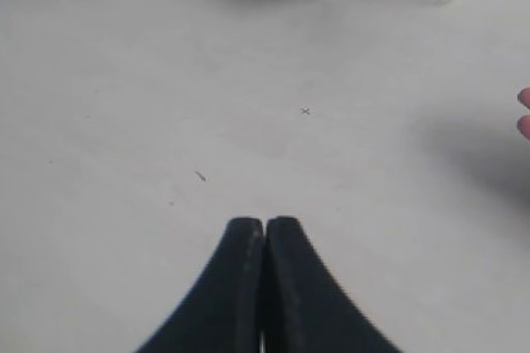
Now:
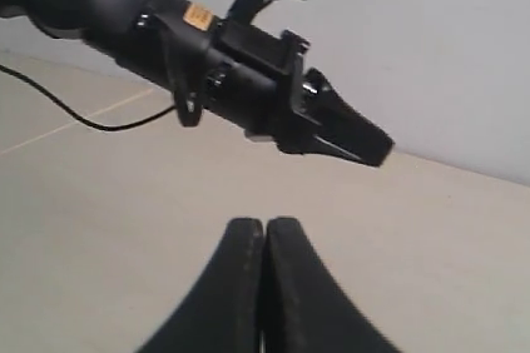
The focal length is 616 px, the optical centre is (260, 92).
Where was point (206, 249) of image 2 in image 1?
[162, 22]
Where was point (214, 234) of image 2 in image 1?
[170, 5]
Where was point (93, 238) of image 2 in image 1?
[40, 25]
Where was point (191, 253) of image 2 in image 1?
[147, 28]
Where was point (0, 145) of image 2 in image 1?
out of view
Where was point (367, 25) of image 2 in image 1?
out of view
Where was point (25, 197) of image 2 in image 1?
out of view
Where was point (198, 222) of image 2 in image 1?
out of view
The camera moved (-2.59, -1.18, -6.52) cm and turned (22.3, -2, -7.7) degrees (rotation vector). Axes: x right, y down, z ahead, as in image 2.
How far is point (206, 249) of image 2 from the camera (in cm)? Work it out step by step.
Same point in image 1: (162, 22)
Lens distortion: small
Corrected for the turn = (162, 22) rotated by (-22.3, 2, 7.7) degrees = (176, 254)
Shift in x = 176 − 206 = -30 px
Pixels from centre = 176 − 260 = -84 px
Depth = (focal length × move right − pixels from centre × move ahead) ÷ shift = (616 × (-2.59) − (-84) × (-6.52)) ÷ (-30) = (-1595.44 − 547.68) ÷ (-30) = -2143.12 ÷ (-30) = 71.4 cm
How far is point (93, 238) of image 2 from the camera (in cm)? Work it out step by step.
Same point in image 1: (40, 25)
Lens distortion: small
Corrected for the turn = (40, 25) rotated by (-22.3, 2, 7.7) degrees = (54, 240)
Shift in x = 54 − 93 = -39 px
Pixels from centre = 54 − 260 = -206 px
Depth = (focal length × move right − pixels from centre × move ahead) ÷ shift = (616 × (-2.59) − (-206) × (-6.52)) ÷ (-39) = (-1595.44 − 1343.12) ÷ (-39) = -2938.56 ÷ (-39) = 75.3 cm
